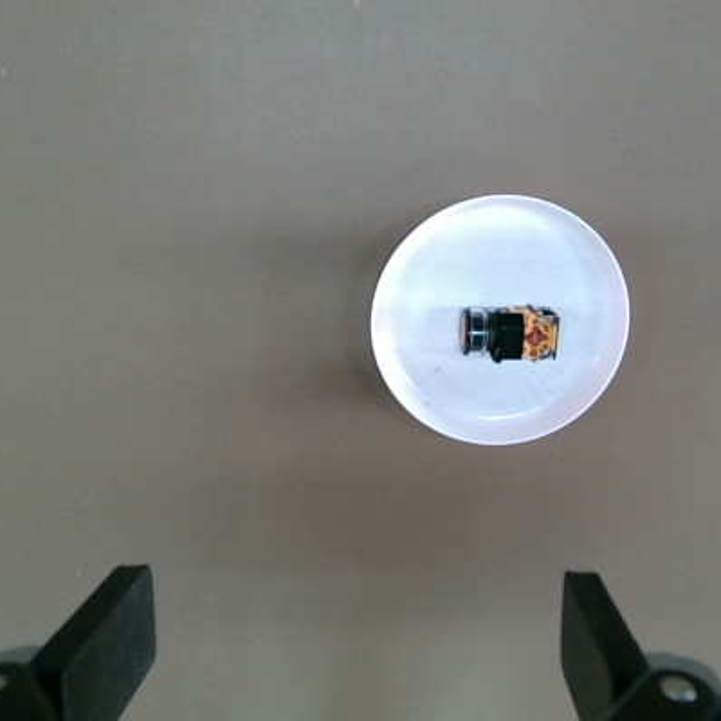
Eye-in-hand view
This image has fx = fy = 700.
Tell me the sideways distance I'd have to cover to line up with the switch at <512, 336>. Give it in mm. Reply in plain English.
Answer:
Compared with the fingertips, the switch at <512, 336> sits off to the side by 86 millimetres to the right.
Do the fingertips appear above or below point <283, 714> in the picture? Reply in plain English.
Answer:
In the picture, the fingertips are above point <283, 714>.
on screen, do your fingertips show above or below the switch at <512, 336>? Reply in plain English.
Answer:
The fingertips appear below the switch at <512, 336> in the 2D image.
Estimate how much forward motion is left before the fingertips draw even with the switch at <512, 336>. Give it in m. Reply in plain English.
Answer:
Moving straight along its axis, the tool tip reaches the level of the switch at <512, 336> after 0.328 metres.
